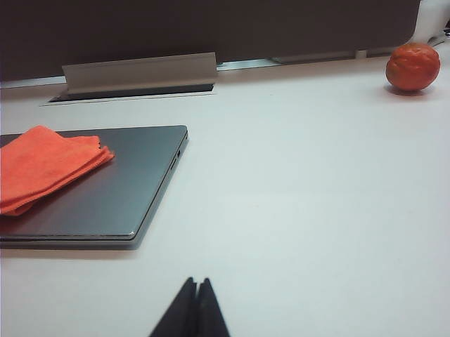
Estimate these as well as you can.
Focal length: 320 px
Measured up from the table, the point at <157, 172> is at 0.02 m.
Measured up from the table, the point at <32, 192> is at 0.04 m.
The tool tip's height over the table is 0.14 m.
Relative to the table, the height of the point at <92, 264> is 0.00 m.
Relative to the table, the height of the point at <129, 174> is 0.02 m.
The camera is 0.22 m above the table.
